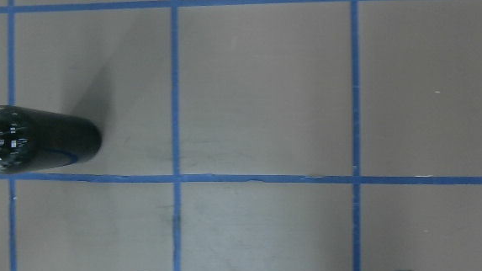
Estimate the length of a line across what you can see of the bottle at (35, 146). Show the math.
Physical size ~ 6.3 cm
Edge pixels: (35, 110), (35, 169)
Size in the image = 169 - 110 = 59 px
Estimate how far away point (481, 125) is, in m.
0.493
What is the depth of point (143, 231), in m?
0.538
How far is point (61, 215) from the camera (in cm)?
55.0
